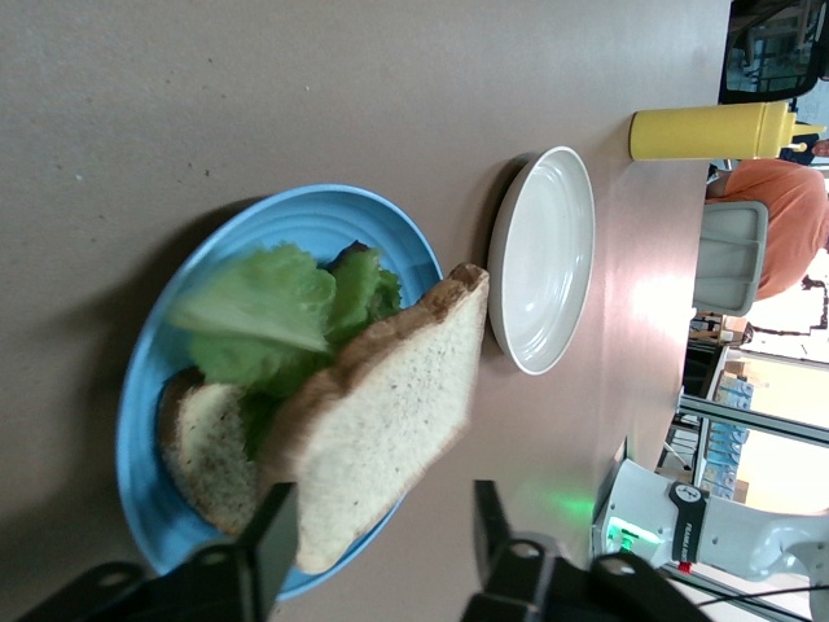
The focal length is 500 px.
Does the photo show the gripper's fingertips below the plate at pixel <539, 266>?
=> yes
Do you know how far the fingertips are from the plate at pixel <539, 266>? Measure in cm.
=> 35.5
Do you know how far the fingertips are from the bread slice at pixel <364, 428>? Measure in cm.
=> 4.5
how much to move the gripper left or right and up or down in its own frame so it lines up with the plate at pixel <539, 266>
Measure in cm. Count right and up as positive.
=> (12.5, 8.2)
